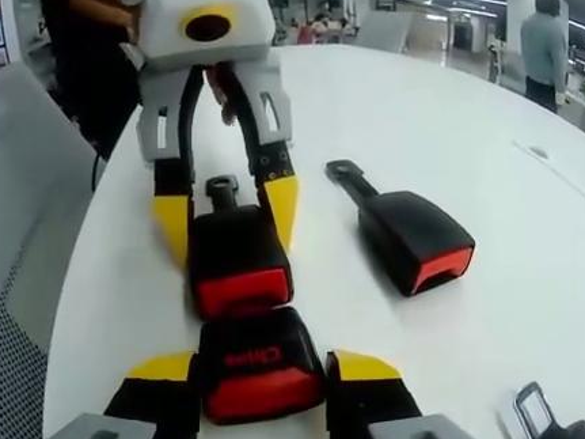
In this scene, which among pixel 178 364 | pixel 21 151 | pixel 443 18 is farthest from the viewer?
pixel 443 18

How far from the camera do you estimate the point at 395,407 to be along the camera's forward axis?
0.218 feet

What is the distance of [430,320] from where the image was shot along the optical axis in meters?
0.145

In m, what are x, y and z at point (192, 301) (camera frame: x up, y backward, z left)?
(-0.049, -0.160, 0.060)

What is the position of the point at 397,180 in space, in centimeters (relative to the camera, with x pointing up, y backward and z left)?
(3.8, -26.4, -10.2)

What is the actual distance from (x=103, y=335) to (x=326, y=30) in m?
5.356

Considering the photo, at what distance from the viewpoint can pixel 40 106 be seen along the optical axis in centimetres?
22.0

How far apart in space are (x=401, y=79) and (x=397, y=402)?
0.798 meters

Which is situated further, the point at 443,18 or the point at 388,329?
the point at 443,18

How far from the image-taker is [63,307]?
14.8 centimetres

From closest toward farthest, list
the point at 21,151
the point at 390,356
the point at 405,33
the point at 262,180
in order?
the point at 390,356 < the point at 262,180 < the point at 21,151 < the point at 405,33

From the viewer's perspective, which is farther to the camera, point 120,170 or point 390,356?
point 120,170

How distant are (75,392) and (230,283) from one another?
0.113m

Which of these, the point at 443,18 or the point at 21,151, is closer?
the point at 21,151

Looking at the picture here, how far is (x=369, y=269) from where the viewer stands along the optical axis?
17.8cm

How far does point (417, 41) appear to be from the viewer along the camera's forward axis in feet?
14.738

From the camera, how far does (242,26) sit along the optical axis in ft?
0.401

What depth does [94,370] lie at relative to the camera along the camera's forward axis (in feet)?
0.383

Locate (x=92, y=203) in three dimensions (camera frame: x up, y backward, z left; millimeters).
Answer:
(20, -254, 212)

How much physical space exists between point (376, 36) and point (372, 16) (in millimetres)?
217

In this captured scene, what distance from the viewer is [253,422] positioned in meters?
0.101

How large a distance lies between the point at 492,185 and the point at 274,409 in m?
0.300

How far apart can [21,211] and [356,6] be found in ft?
21.282
